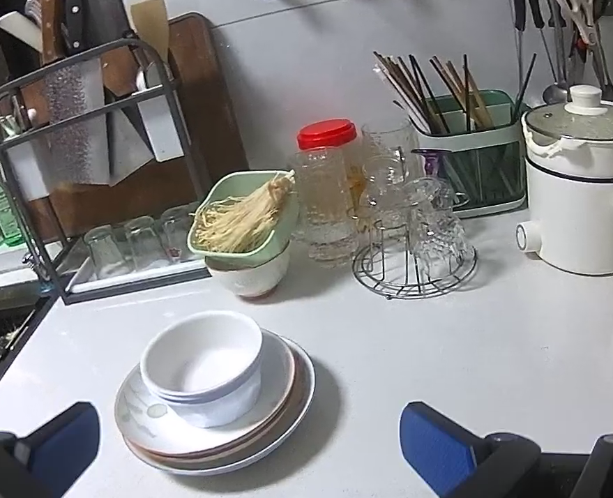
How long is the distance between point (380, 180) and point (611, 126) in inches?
12.27

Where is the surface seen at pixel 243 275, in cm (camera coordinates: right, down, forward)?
(-7.9, 3.3, 64.3)

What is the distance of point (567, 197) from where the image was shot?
551mm

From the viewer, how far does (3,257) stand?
0.97 m

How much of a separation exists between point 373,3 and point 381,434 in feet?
2.04

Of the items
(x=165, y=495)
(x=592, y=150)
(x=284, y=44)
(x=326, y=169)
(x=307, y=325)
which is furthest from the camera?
(x=284, y=44)

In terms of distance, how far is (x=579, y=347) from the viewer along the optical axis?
0.48 m

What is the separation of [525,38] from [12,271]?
107.4cm

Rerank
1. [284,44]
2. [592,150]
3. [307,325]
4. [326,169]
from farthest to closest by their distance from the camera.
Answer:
[284,44] → [326,169] → [307,325] → [592,150]

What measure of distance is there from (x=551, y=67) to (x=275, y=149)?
18.74 inches

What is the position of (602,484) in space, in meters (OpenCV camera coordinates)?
(0.051, 0.038, 0.069)

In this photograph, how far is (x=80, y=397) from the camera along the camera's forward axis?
56.9 cm

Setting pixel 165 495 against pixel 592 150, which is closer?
pixel 165 495

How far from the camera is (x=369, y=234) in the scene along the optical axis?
2.356ft

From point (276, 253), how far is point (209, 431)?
258mm

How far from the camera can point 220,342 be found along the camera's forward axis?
52.2cm

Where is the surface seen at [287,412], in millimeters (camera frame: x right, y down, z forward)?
(-15, 143, 436)

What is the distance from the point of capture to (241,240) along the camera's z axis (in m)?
0.65

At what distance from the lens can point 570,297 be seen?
55.8 centimetres

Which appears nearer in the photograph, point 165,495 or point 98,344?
point 165,495

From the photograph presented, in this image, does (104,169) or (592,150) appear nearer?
(592,150)

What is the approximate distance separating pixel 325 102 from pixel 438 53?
0.20 m

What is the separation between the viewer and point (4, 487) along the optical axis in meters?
0.06
